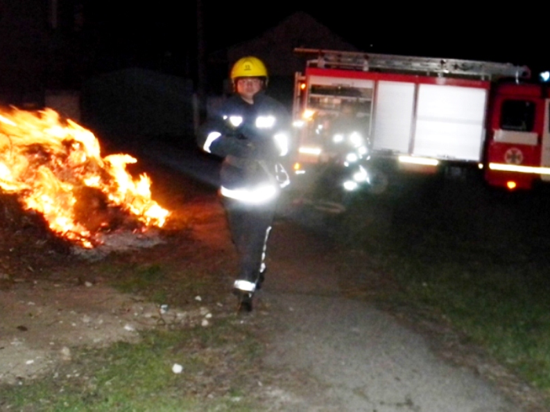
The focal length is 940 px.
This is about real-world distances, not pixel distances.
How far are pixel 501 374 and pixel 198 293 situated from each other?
2649 mm

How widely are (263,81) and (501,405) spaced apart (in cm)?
298

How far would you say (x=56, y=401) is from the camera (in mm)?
5154

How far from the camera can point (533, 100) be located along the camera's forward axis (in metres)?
16.0

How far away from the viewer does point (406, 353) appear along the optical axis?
21.3 feet

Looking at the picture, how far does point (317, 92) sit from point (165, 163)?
525cm

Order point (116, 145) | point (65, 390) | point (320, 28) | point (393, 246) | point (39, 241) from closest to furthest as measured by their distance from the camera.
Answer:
point (65, 390)
point (39, 241)
point (393, 246)
point (116, 145)
point (320, 28)

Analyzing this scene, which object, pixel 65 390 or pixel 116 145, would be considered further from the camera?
pixel 116 145

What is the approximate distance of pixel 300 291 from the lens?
8.18 meters

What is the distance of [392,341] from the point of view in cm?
675

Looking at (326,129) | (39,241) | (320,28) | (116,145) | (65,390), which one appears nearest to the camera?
(65,390)

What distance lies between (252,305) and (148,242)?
8.74ft

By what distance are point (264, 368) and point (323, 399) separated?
23.5 inches

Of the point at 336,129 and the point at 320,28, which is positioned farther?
the point at 320,28

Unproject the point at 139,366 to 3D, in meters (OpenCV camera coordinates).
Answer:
(-0.83, 0.99, 5.77)

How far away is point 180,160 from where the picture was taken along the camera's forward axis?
71.0 feet

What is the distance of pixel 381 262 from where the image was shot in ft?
32.5

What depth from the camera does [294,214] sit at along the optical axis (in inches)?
506

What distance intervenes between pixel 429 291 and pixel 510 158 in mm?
8263

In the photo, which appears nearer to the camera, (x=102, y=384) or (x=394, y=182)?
(x=102, y=384)

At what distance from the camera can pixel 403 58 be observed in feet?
54.9

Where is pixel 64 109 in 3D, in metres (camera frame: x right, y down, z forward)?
(-5.71, -2.61, 25.51)

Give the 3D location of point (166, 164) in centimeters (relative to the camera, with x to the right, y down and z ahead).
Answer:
(-234, -90, 2037)
